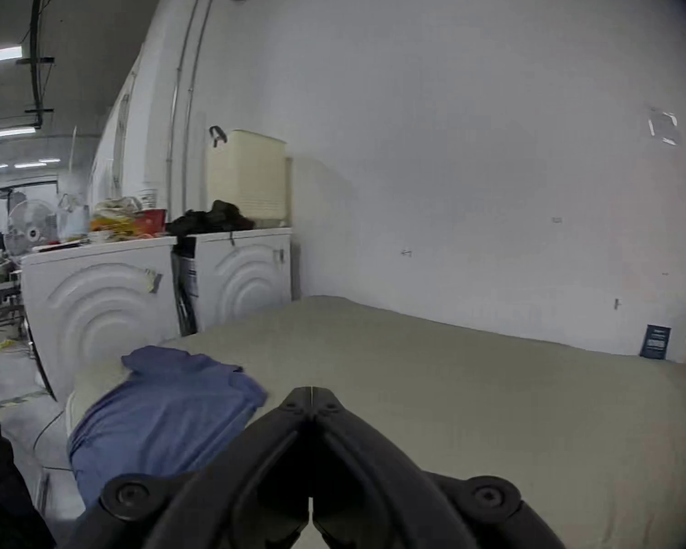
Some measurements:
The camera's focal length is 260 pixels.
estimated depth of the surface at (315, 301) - 123.5 cm
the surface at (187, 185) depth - 154.2 cm
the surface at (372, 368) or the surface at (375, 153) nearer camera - the surface at (372, 368)
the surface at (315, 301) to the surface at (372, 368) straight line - 62.2 cm
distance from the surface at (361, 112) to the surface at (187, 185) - 127.6 cm
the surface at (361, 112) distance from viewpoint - 114.1 cm
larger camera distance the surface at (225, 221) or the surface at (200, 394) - the surface at (225, 221)
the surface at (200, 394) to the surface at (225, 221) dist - 73.2 cm
